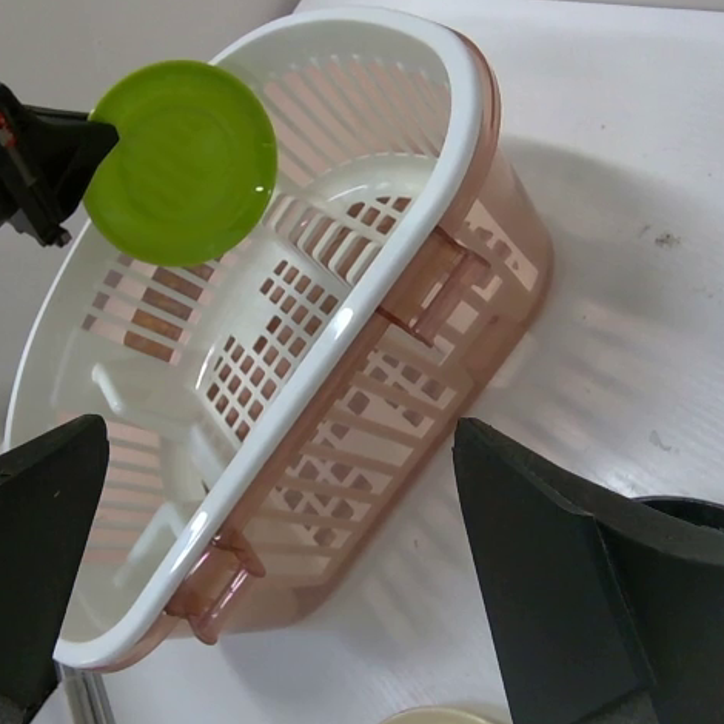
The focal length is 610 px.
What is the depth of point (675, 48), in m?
0.38
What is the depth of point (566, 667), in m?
0.09
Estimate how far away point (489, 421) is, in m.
0.38
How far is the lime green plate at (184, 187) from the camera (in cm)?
43.4
